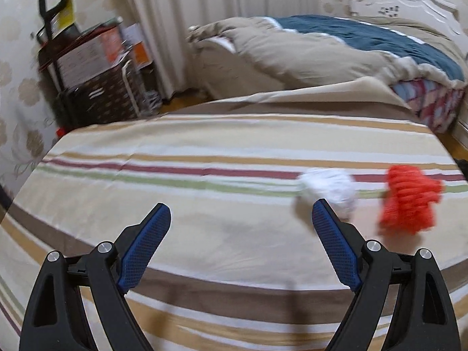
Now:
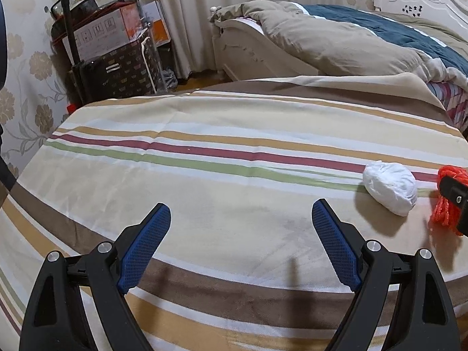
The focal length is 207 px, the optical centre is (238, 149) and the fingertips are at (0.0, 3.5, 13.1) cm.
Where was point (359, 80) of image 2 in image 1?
[313, 91]
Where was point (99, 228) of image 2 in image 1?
[83, 236]
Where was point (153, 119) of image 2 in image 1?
[126, 144]
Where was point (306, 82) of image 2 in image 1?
[261, 99]
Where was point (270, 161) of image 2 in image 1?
[219, 175]
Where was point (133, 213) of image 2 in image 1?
[109, 223]
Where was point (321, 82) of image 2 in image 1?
[274, 98]
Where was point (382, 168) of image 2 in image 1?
[316, 174]
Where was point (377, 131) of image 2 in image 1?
[327, 138]
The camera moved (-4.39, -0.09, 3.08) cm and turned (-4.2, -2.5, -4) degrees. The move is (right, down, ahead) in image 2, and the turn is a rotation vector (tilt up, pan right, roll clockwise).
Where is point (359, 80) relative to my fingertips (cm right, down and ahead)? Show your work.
Same point in image 1: (313, 91)
Lens distortion: too large to triangulate
Depth ≈ 26.1 cm
Right of the camera ≈ 18.3 cm
Down from the camera ≈ -10.4 cm
Offset = (right, down, depth) - fingertips = (18.3, -10.4, 26.1) - (0.0, 3.5, 13.1) = (18.3, -13.9, 13.0) cm
Between the fingers? no
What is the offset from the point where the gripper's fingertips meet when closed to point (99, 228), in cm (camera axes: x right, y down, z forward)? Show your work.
Same point in image 1: (83, 236)
Lens distortion: too large to triangulate
Depth ≈ 15.2 cm
Right of the camera ≈ -13.1 cm
Down from the camera ≈ 7.4 cm
Offset = (right, down, depth) - fingertips = (-13.1, 7.4, 15.2) - (0.0, 3.5, 13.1) = (-13.1, 3.9, 2.1) cm
Between the fingers? no
